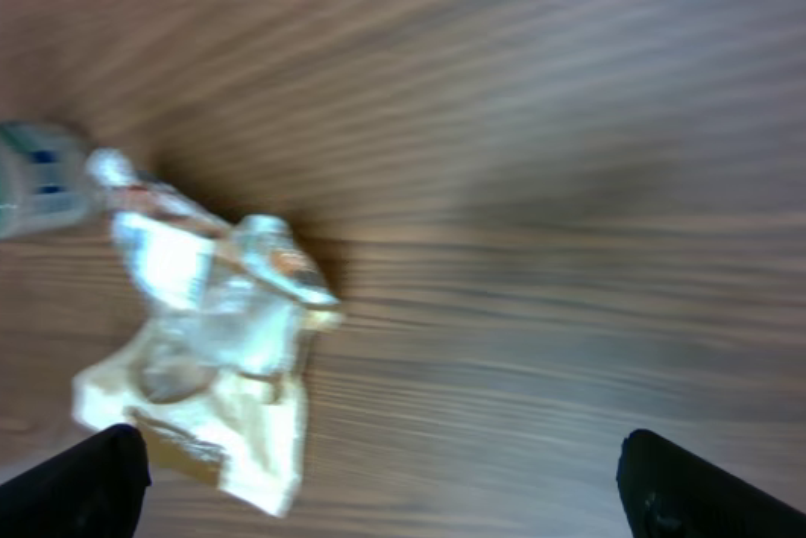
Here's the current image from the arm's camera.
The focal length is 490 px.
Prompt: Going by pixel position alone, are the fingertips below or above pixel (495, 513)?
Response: The fingertips appear above pixel (495, 513) in the camera image.

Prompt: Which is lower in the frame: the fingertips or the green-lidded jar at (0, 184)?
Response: The fingertips are lower in the frame.

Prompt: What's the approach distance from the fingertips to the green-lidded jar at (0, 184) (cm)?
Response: 18.3 centimetres.

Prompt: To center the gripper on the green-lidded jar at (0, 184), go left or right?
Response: Pretty sure it's left.

